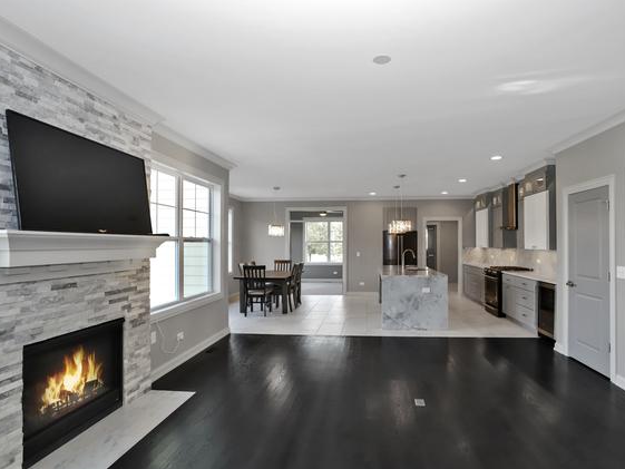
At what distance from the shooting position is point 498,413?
2852 millimetres

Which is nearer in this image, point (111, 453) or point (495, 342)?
point (111, 453)

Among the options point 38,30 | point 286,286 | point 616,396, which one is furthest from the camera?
point 286,286

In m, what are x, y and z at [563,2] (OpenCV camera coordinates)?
(1.30, -1.20, 1.75)

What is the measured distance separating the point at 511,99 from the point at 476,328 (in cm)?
398

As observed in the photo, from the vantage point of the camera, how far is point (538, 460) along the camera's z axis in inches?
87.7

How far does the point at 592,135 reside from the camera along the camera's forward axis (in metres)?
3.72

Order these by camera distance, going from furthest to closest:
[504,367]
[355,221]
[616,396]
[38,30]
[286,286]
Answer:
1. [355,221]
2. [286,286]
3. [504,367]
4. [616,396]
5. [38,30]

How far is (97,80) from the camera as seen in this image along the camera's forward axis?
277 centimetres

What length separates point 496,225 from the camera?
735 cm

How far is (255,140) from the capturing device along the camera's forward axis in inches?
172

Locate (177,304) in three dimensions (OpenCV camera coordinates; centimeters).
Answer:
(-157, 82, 418)

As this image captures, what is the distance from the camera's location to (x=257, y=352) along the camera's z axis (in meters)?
4.57

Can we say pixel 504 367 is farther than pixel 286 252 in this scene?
No

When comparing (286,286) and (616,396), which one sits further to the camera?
(286,286)

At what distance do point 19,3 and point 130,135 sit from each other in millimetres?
1355

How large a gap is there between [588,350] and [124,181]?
16.8ft

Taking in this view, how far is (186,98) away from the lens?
3090mm

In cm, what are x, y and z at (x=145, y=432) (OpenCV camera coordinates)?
(-125, 149, 268)

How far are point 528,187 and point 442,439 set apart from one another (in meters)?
4.75

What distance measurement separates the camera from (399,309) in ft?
18.5

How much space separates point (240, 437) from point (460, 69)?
3.11 metres

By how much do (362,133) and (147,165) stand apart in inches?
89.9
